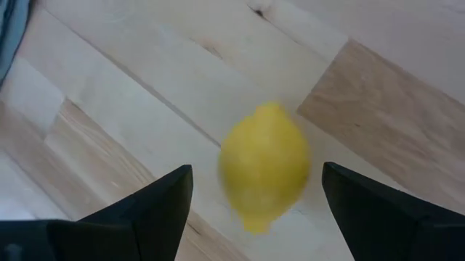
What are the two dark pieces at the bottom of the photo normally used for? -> Gripping and picking things up.
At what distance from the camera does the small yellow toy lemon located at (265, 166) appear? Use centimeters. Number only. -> 10.9
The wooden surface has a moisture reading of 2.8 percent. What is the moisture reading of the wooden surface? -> The wooden surface has a moisture reading of 2.8 percent.
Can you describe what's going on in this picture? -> A yellow lemon, real or toy, sits on a surface of light and darker wooden strips. Two black gripper fingers reach in from the bottom, one on either side of it. A bit of something dark bluish-grey shows in the top left corner.
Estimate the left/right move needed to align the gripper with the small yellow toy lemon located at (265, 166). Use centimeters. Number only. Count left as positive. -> -0.4
